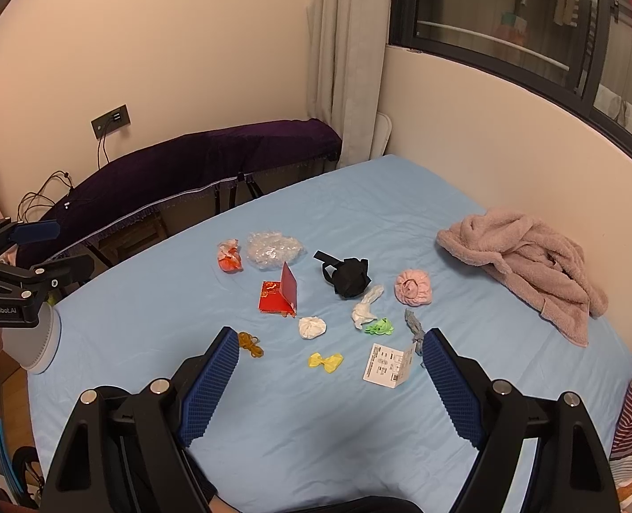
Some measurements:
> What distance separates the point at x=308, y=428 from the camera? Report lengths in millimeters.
~432 mm
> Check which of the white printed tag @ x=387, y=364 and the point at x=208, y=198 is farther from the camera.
the point at x=208, y=198
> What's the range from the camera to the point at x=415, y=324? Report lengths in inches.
~21.7 in
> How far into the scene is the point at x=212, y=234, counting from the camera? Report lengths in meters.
~0.791 m
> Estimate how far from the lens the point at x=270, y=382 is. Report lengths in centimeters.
~49.6 cm
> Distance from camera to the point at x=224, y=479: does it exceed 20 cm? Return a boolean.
true
